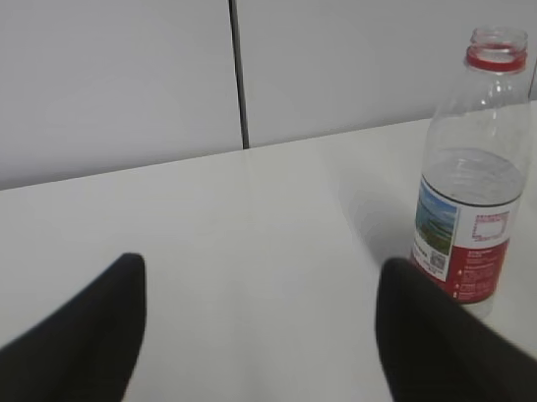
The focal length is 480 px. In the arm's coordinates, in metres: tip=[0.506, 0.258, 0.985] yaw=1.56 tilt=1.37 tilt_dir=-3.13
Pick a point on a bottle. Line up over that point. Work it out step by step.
Bottle: at (474, 167)
Spot straight below the gripper: below the image
Offset right in the image: about 0.117 m
Offset up in the image: about 0.154 m
Image right, in the arm's axes = (cos(yaw), sin(yaw)) = (cos(1.56), sin(1.56)) = (0.011, 1.000)
Image up, in the arm's axes = (-sin(yaw), cos(yaw)) = (-1.000, 0.011)
Move = offset right * image right + offset up * image up = 0.117 * (0.011, 1.000) + 0.154 * (-1.000, 0.011) = (-0.153, 0.119) m
Target = tip + move = (0.506, 0.258) + (-0.153, 0.119) = (0.353, 0.377) m
Distance to move = sqrt((-0.153)^2 + 0.119^2) = 0.194 m
Already lined up (within 0.02 m)? 0.194 >= 0.02, so no
